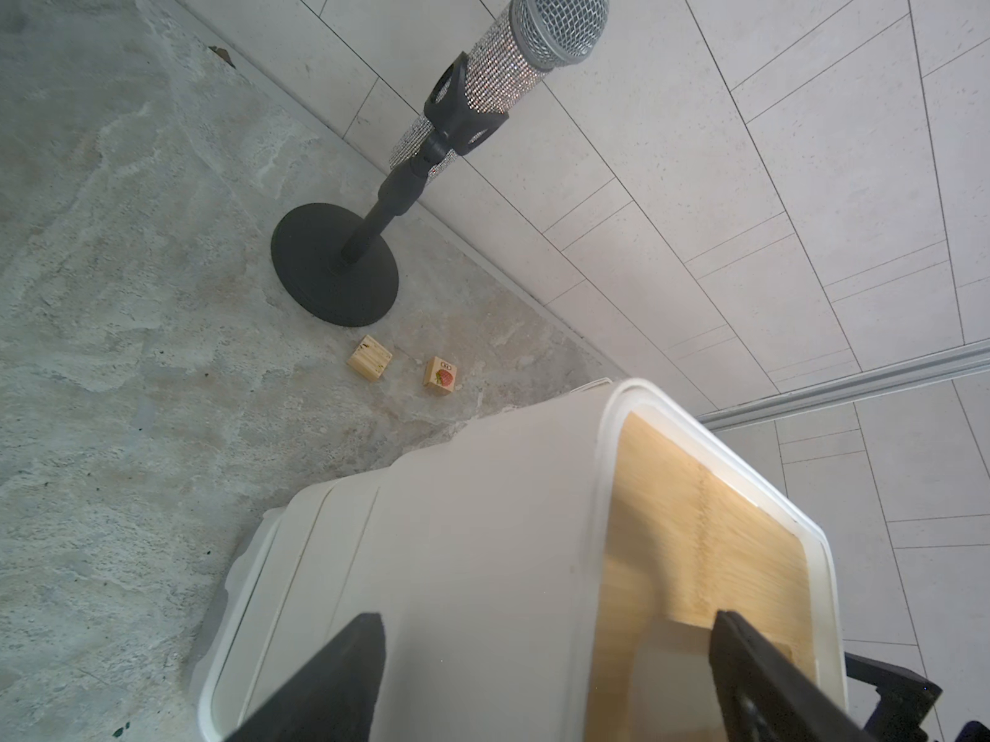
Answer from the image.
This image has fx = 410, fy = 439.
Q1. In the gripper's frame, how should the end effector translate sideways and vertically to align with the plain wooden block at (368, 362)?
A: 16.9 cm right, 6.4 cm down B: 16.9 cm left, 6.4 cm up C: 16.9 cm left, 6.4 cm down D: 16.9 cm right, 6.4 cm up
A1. C

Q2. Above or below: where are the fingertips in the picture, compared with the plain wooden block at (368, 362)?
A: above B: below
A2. B

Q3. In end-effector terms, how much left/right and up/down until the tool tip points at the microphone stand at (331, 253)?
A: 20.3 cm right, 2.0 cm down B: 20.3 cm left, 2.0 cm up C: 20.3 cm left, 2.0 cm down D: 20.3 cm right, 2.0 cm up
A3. B

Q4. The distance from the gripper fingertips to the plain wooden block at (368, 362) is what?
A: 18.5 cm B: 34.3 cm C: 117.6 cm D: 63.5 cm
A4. B

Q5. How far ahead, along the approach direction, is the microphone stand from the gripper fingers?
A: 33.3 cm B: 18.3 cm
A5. A

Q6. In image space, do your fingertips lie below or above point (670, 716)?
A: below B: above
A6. B

